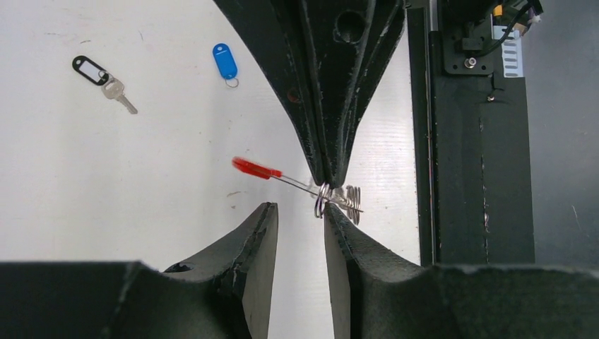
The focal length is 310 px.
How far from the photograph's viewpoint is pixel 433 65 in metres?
0.404

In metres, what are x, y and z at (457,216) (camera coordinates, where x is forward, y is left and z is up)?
(0.396, -0.200, -0.057)

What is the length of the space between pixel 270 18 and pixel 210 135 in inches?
12.39

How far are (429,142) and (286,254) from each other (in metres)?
0.237

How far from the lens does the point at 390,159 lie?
393mm

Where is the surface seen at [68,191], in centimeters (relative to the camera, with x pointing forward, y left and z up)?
(36.6, 28.3, -2.3)

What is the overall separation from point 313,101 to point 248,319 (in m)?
0.073

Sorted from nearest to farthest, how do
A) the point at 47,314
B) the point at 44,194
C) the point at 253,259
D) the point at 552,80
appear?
1. the point at 47,314
2. the point at 253,259
3. the point at 44,194
4. the point at 552,80

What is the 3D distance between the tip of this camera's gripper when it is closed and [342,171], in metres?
0.028

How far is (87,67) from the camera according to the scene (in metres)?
0.375

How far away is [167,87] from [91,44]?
0.359ft

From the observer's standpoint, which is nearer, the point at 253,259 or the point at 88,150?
the point at 253,259

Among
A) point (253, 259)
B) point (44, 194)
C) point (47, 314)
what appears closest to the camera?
point (47, 314)

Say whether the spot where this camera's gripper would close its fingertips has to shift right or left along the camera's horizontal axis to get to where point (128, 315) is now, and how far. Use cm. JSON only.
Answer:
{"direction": "left", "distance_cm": 1.6}

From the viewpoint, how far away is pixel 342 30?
8.4 cm

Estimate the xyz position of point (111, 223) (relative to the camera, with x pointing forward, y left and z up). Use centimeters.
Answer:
(36.7, 23.2, -6.2)

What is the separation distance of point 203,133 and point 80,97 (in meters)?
0.159

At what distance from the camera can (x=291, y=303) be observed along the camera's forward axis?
375 mm

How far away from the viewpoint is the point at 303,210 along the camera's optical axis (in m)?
0.382

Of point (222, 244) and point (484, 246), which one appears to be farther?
point (484, 246)

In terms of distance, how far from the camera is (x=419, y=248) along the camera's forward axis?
0.389m

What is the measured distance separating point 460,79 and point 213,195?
0.356 m

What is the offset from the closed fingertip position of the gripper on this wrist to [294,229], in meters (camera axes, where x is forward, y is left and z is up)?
(0.231, 0.009, -0.052)

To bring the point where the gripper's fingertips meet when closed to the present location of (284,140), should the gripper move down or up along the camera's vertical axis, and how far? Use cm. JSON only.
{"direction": "up", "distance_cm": 5.8}

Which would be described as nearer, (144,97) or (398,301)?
(398,301)

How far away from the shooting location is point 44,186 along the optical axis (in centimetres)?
36.5

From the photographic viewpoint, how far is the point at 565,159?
411 millimetres
